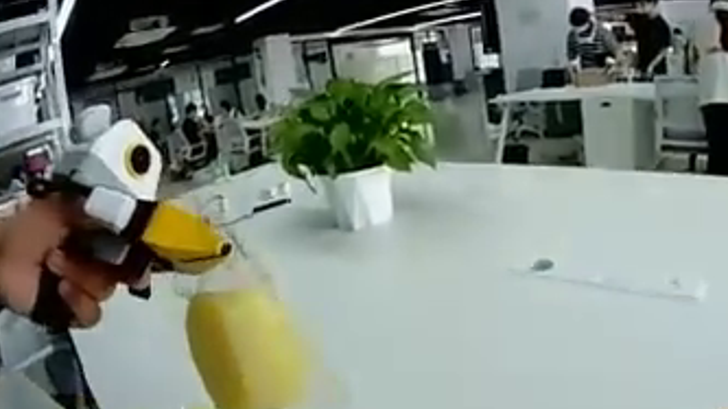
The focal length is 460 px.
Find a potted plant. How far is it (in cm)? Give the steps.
Pixel: (357, 132)
Edge pixels: (317, 187), (414, 93)
Span in pixels = sqrt((414 - 317)^2 + (187 - 93)^2) = 135 px
True span: about 28.3 cm
Distance from the camera = focal length * true span / span in pixels = 460 * 28.3 / 135 = 96.4 cm
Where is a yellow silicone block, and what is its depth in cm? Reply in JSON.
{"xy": [250, 353], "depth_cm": 19.4}
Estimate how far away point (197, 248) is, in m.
0.226
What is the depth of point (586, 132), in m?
3.133
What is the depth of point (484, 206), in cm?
100.4
